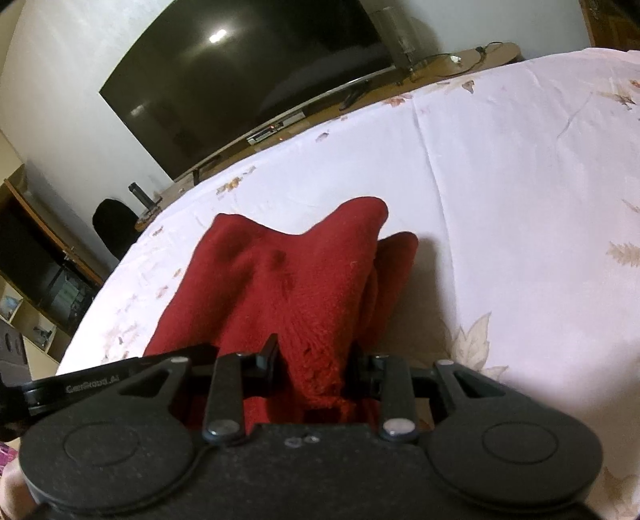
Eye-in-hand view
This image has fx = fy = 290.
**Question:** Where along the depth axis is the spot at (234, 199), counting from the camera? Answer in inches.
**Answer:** 21.7

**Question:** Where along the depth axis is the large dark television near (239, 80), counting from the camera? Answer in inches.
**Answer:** 36.7

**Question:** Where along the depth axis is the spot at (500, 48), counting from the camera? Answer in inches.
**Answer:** 26.7

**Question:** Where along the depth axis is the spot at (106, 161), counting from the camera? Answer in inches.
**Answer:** 66.4

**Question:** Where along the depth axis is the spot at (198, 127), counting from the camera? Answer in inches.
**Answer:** 44.3

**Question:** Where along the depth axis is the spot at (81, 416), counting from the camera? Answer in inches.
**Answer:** 1.8

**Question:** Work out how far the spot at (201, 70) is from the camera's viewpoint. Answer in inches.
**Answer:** 35.6

